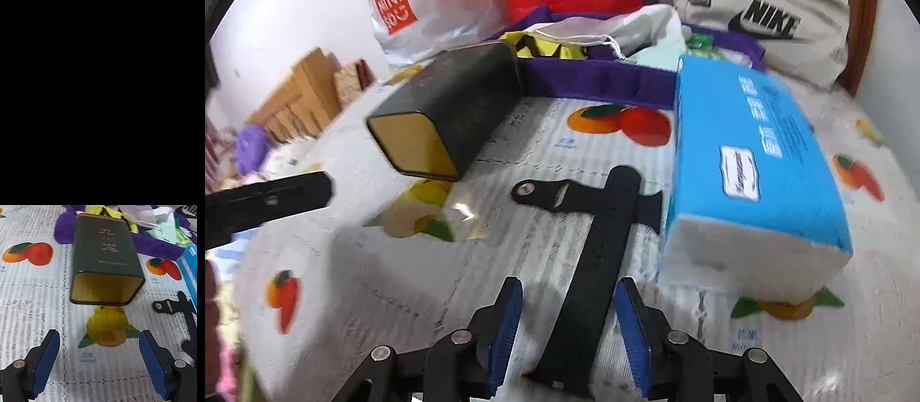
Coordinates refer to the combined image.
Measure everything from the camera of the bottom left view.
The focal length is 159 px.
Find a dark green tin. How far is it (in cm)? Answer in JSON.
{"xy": [107, 253], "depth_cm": 17.0}
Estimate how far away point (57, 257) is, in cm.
23.3
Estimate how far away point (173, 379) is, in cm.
6.6
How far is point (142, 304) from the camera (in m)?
0.222
